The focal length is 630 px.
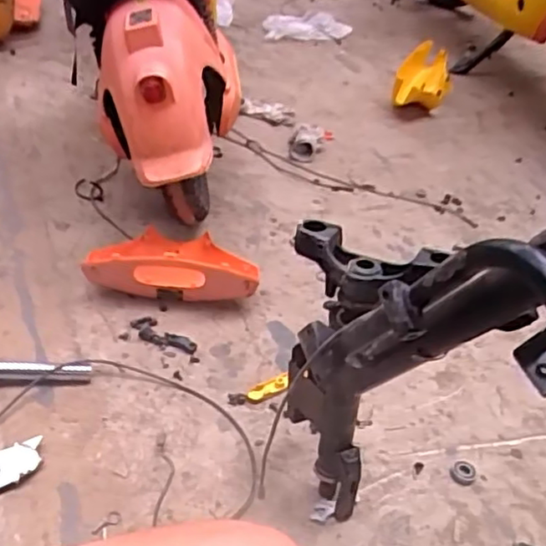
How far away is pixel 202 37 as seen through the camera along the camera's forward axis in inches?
45.30

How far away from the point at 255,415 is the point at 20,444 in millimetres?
333

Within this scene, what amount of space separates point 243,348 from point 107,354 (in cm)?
22.2

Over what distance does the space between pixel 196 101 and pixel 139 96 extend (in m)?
0.10

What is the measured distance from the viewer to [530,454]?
3.053ft

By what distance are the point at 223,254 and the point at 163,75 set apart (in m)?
0.32

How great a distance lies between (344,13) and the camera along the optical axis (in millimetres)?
2775

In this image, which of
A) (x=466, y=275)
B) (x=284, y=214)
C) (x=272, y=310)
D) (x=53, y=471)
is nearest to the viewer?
(x=466, y=275)

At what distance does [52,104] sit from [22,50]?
40.6cm

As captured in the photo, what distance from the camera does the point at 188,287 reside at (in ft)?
3.46

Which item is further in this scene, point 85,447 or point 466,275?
point 85,447

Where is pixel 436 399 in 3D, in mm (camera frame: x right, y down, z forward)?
(253, 198, 993)

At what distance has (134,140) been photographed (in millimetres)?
1087

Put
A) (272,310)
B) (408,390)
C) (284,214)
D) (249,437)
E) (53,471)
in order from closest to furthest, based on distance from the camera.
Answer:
(53,471)
(249,437)
(408,390)
(272,310)
(284,214)

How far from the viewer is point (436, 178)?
162.6 cm

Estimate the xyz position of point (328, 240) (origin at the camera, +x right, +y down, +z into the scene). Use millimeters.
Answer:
(58, -34, 685)

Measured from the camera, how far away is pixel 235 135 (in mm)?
1667

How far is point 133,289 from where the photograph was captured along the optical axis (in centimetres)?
107.0

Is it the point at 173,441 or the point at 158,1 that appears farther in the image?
the point at 158,1

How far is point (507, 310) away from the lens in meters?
0.50

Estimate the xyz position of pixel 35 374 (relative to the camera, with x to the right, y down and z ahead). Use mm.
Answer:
(-352, 150, 899)

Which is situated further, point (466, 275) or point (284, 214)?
point (284, 214)

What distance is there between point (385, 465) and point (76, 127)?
1.15 m
